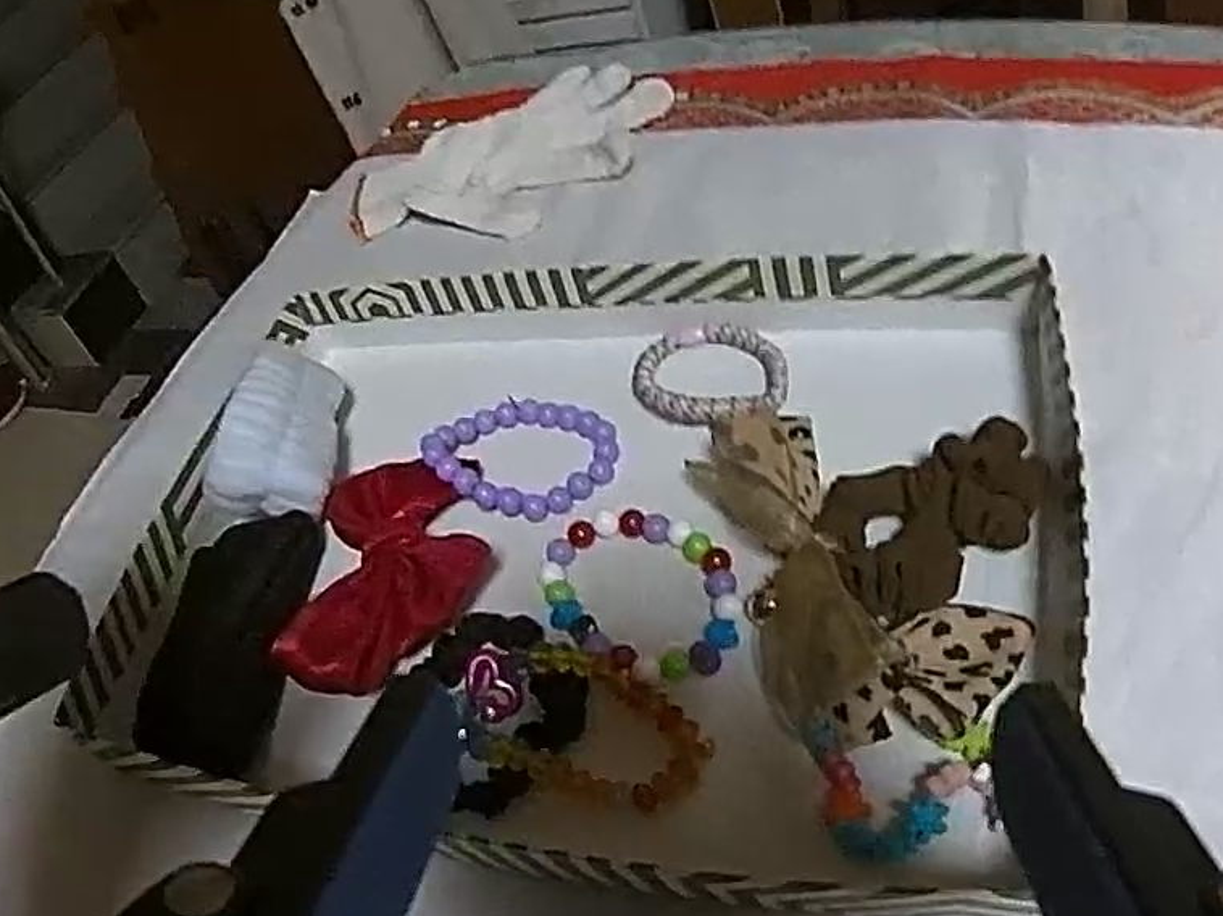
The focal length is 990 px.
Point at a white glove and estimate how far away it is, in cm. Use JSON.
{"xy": [478, 176], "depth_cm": 51.9}
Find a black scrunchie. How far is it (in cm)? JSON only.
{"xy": [559, 692], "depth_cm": 29.3}
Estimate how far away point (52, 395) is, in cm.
194.6
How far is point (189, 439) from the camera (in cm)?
43.2
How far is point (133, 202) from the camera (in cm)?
218.0
